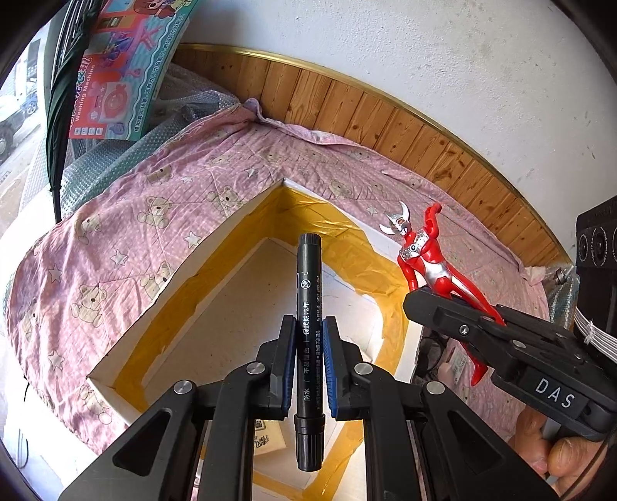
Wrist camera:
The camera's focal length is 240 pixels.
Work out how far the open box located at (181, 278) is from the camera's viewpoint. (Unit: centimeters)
19.3 centimeters
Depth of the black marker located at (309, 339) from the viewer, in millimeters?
115 millimeters
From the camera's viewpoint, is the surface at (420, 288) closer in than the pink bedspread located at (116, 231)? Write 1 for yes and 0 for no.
1
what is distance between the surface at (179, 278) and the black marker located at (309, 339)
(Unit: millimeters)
139 millimeters
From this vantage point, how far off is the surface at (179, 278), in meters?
0.189 meters
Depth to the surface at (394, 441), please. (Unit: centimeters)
4.6 centimeters
